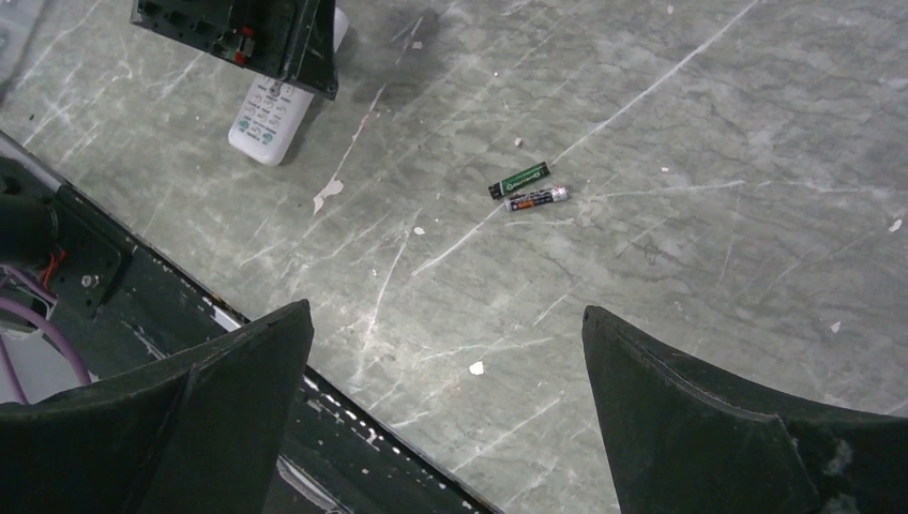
Question: In a straight line, how far is the white remote control @ x=272, y=111 from the fingertips? No need to be exact. Reply in plain English.
Answer: Straight-line range from the fingertips to the white remote control @ x=272, y=111: 0.28 m.

